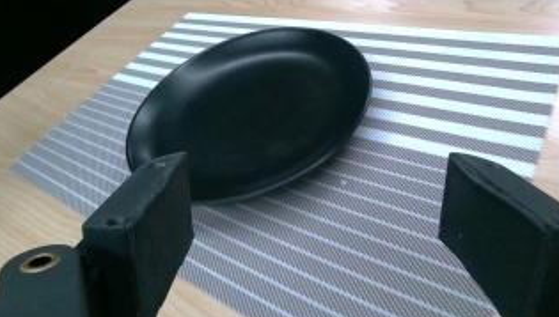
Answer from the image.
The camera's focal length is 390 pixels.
| measured depth of the spot at (91,261) | 0.069 meters. |
| real distance the spot at (345,135) to the spot at (180,248) | 0.187 meters. |
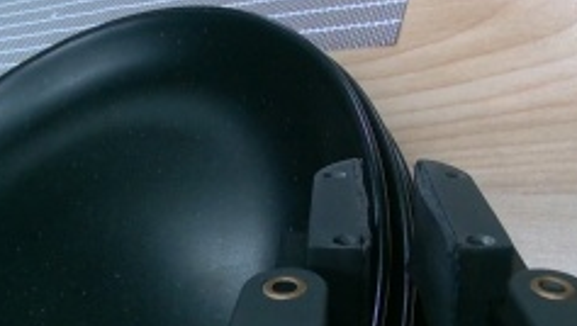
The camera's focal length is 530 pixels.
| measured depth of the spot at (271,186) | 0.162 meters. |
| real distance the spot at (437,288) to the spot at (18,210) | 0.181 meters. |
